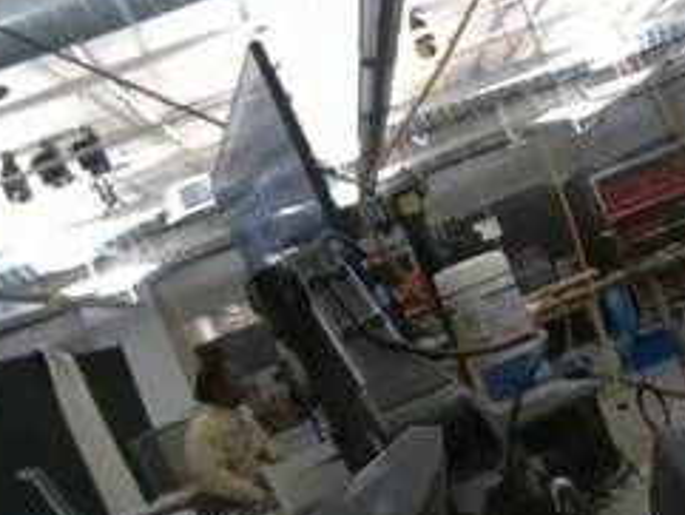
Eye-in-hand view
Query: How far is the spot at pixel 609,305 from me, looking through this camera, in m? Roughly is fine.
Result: 4.7
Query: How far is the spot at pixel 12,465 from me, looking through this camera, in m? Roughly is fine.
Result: 3.6
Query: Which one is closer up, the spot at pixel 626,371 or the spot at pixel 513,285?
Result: spot at pixel 513,285
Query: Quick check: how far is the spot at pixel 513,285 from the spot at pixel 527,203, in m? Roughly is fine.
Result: 3.6
